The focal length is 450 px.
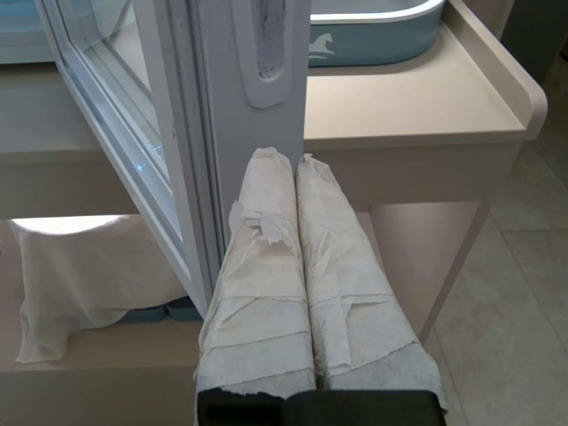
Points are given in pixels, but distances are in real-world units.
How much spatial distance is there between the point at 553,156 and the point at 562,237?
39.4cm

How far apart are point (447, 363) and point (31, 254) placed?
101.1 cm

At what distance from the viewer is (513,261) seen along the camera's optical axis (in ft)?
4.63

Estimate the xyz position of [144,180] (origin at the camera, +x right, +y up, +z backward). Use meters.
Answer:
(-0.094, 0.022, -0.297)

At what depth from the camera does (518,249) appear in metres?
1.44

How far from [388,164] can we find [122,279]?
0.48m

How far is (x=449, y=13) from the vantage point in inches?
22.04

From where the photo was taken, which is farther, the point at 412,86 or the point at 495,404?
the point at 495,404

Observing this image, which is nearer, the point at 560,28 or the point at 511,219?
the point at 511,219

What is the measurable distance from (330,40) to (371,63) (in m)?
0.06

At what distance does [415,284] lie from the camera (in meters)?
0.74

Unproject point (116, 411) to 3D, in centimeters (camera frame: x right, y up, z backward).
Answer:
(-34.0, -40.0, -89.9)

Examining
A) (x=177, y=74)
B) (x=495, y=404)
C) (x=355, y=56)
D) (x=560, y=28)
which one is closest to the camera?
(x=177, y=74)

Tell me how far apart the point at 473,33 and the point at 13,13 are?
1.694ft

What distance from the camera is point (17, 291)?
85.5 centimetres

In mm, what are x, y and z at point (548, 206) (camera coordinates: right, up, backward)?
(874, 22, -1562)

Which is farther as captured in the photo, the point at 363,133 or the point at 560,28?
the point at 560,28

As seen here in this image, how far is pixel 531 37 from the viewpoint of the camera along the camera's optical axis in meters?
1.79

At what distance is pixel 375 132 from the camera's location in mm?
427

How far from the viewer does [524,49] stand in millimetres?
1830

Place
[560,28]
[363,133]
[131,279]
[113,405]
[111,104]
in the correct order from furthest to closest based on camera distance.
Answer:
1. [560,28]
2. [113,405]
3. [131,279]
4. [363,133]
5. [111,104]

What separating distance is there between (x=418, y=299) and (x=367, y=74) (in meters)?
0.39

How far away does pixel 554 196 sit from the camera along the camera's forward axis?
5.224 feet
